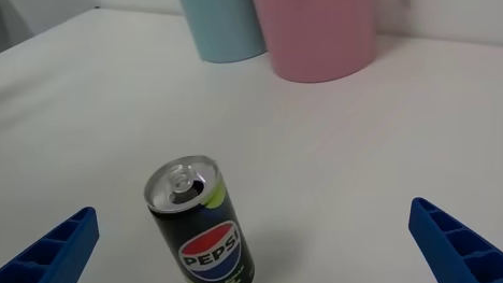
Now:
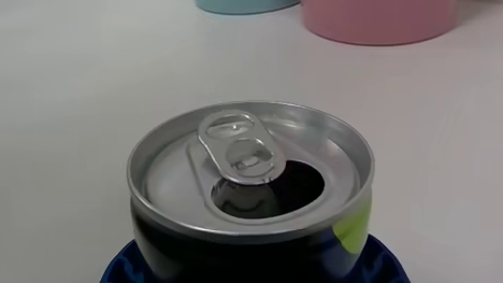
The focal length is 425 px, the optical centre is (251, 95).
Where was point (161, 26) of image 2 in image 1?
[175, 76]
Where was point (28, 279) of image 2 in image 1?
[113, 239]
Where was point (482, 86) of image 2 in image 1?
[373, 108]
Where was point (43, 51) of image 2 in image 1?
[96, 103]
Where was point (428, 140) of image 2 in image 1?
[329, 147]
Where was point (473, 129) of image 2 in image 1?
[357, 138]
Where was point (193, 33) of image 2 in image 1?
[197, 81]
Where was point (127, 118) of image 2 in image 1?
[156, 148]
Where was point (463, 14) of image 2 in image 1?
[382, 49]
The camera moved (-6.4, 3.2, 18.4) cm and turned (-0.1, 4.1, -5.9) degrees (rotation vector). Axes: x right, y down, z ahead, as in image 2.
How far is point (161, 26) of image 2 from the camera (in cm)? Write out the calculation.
Match in image 1: (175, 76)
Lens distortion: small
Without the rotation = (175, 76) rotated by (0.1, -4.1, 5.9) degrees = (146, 66)
Shift in y = 66 − 26 = 40 px
Pixels from centre = 66 − 95 = -29 px
Depth = (focal length × move down − pixels from centre × move ahead) ÷ shift = (425 × 3.2 − (-29) × 18.4) ÷ 40 = (1360 − (-533.6)) ÷ 40 = 1893.6 ÷ 40 = 47.3 cm
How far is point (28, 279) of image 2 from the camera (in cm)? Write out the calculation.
Match in image 1: (113, 239)
Lens distortion: small
Without the rotation = (113, 239) rotated by (0.1, -4.1, 5.9) degrees = (64, 225)
Shift in y = 225 − 279 = -54 px
Pixels from centre = 225 − 95 = 130 px
Depth = (focal length × move down − pixels from centre × move ahead) ÷ shift = (425 × 3.2 − 130 × 18.4) ÷ (-54) = (1360 − 2392) ÷ (-54) = -1032 ÷ (-54) = 19.1 cm
